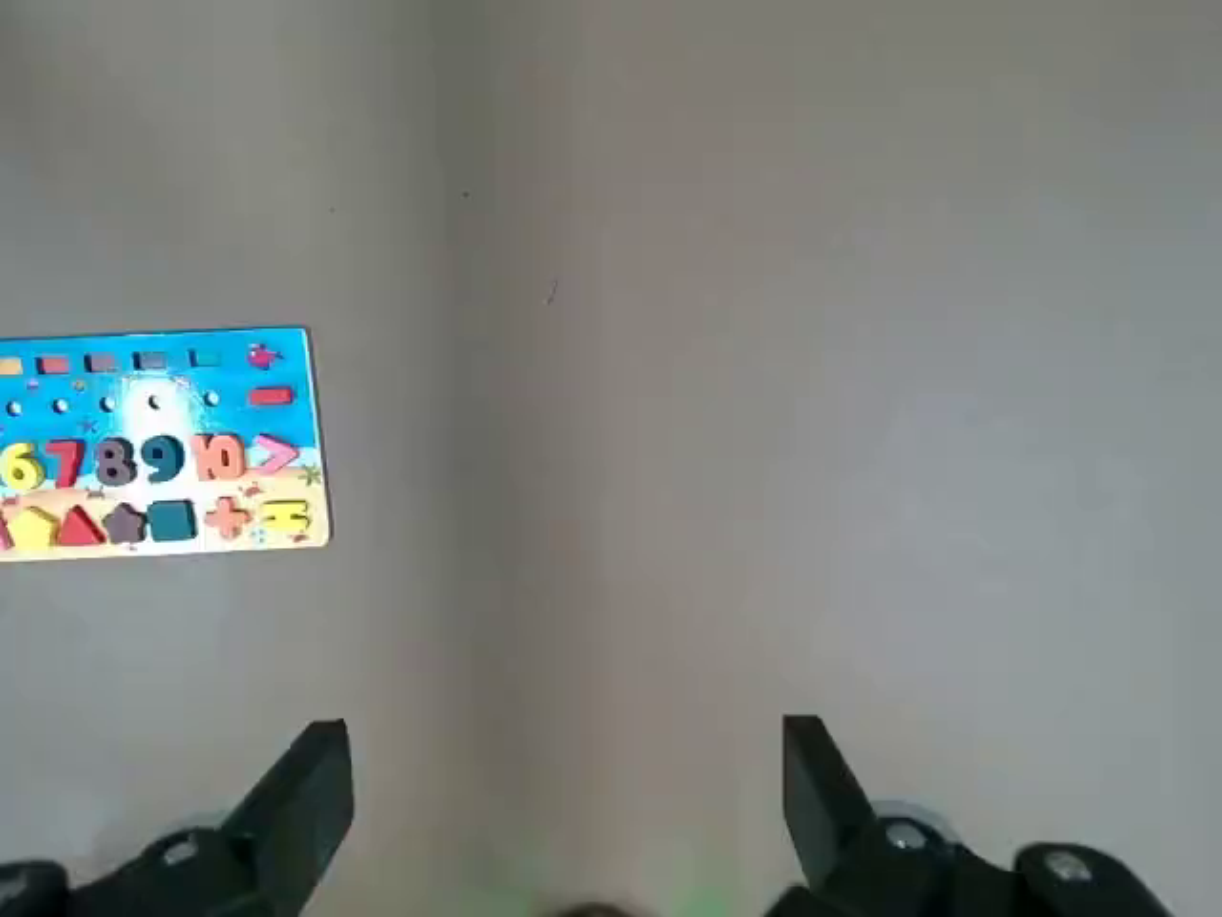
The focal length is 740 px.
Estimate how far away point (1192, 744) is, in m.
0.653
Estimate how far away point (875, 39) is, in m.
0.549
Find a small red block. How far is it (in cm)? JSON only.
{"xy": [79, 530], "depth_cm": 60.4}
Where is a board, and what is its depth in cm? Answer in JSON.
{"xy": [167, 440], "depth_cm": 59.3}
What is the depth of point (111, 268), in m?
0.573
